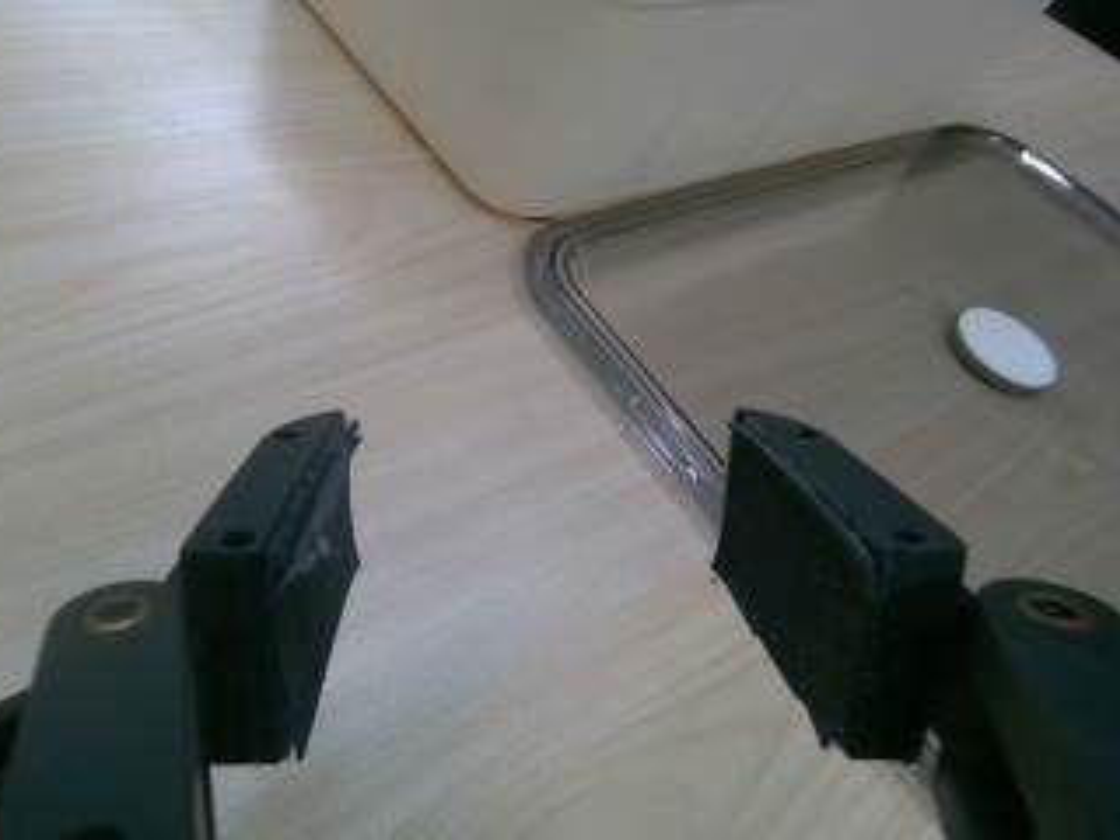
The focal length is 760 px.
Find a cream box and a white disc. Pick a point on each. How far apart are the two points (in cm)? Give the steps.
Cream box: at (670, 89), depth ~ 21.8 cm
White disc: at (1002, 348), depth ~ 26.2 cm
Gap across the image ~ 14.6 cm
Depth gap = 26.2 - 21.8 = 4.4 cm
Straight-line distance = sqrt(gap across the image**2 + depth gap**2) = sqrt(14.6**2 + 4.4**2) = 15.2 cm
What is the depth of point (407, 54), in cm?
23.8
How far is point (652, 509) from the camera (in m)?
0.193
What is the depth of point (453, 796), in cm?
14.3
